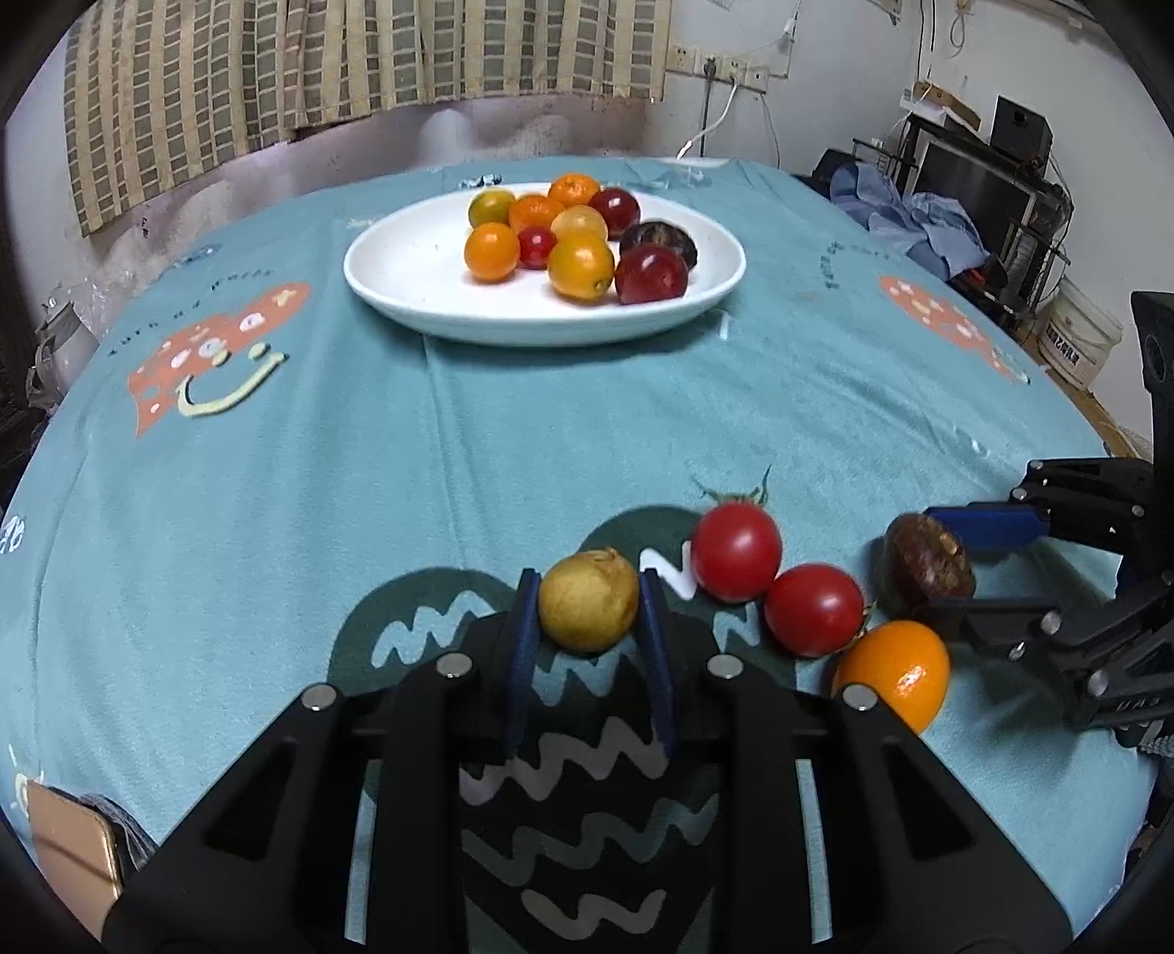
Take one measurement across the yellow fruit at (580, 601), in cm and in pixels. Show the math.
True size ~ 2.5 cm
Edge pixels: (538, 601), (637, 601)
Size in the image = 637 - 538 = 99 px
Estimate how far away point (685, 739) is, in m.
0.065
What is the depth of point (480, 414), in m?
0.183
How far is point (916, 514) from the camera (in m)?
0.131
